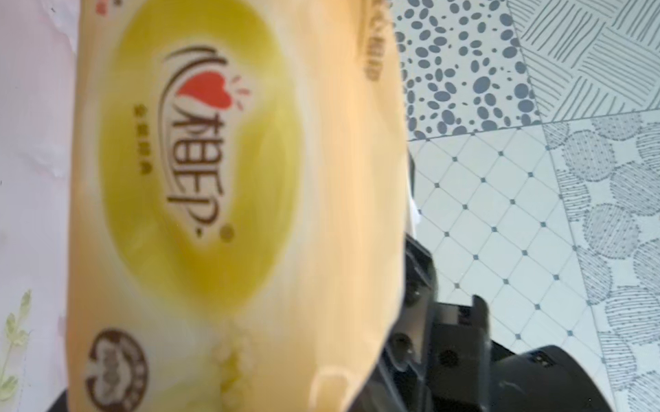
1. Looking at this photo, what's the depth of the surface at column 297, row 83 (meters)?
0.069 m.
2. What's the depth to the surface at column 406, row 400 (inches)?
That's 6.2 in.
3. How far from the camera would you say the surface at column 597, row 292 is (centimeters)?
It's 64.0 cm away.
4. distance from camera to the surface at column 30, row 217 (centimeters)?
The depth is 42.1 cm.
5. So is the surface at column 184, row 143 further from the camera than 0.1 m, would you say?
nope
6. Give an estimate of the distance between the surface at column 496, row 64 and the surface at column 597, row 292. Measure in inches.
Close to 11.3 in.
